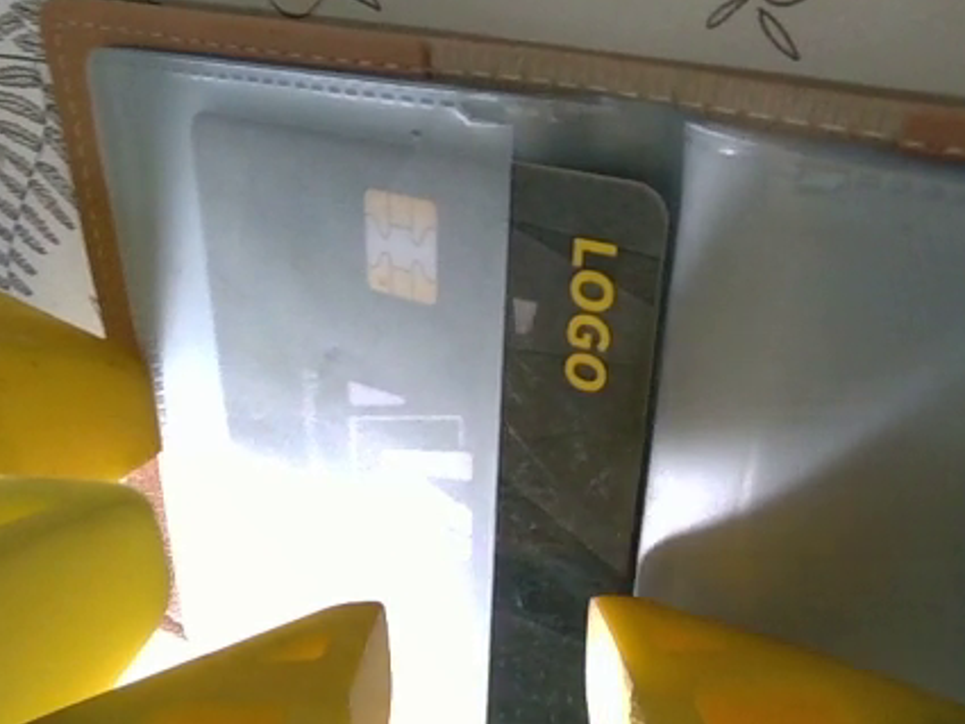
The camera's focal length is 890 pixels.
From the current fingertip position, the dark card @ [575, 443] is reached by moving 0.9 centimeters to the right, 2.1 centimeters up and 0.5 centimeters forward.
